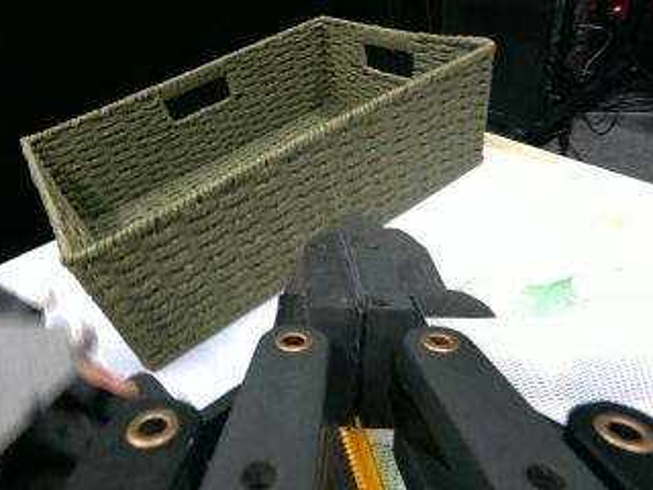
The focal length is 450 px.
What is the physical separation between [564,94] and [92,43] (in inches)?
60.05

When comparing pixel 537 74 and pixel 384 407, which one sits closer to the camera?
pixel 384 407

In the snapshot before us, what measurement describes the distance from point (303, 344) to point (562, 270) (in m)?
0.32

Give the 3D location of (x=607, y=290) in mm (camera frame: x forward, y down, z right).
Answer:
(317, 32, 195)

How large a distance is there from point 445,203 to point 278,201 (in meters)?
0.18

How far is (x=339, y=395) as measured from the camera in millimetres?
82

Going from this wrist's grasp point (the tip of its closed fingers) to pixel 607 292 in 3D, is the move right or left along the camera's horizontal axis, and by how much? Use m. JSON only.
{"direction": "right", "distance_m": 0.191}

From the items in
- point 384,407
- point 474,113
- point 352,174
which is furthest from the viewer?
point 474,113

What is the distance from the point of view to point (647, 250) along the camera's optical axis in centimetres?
34.1

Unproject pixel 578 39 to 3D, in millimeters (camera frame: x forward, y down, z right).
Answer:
(1576, -713, 874)

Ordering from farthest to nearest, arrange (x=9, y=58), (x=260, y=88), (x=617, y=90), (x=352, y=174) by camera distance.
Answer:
1. (x=617, y=90)
2. (x=9, y=58)
3. (x=260, y=88)
4. (x=352, y=174)

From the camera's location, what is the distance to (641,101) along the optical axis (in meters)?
1.70

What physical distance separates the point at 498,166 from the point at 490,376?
43.3 cm

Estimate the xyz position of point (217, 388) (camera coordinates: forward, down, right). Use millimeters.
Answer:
(307, 101, -77)

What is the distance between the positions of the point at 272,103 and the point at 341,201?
0.26 m

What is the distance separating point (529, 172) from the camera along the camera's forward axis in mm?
442

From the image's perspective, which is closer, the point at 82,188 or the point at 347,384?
the point at 347,384

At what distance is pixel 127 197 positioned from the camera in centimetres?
51.3

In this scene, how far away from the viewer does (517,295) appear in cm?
32.7

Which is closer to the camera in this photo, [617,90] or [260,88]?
[260,88]

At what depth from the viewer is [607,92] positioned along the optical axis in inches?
67.02

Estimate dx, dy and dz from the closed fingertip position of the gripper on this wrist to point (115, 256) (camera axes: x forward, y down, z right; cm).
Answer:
(15.4, 0.1, -13.3)

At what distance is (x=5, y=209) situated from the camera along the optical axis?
2.883 ft

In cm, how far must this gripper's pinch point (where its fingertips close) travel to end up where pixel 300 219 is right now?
23.9

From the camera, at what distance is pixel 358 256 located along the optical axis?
0.360 feet

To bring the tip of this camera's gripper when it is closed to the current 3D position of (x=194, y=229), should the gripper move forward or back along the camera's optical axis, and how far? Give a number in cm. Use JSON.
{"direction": "forward", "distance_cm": 18.1}

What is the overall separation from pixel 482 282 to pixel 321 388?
0.999 ft
